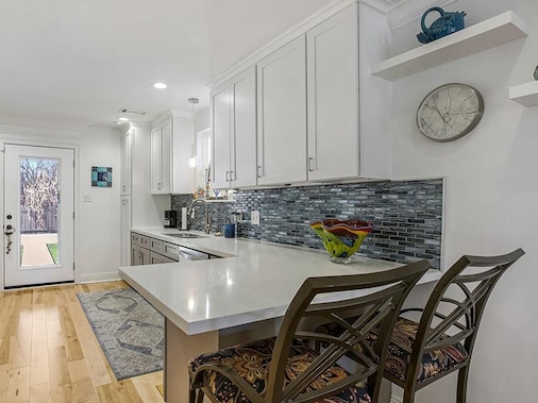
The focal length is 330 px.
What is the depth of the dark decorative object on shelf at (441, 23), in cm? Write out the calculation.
Endpoints: (416, 34), (466, 15)
Actual size: about 25.2 cm
Apparent size = sqrt((466 - 416)^2 + (34 - 15)^2) = 53 px
Distance = focal length * actual size / apparent size = 330 * 25.2 / 53 = 156.9 cm
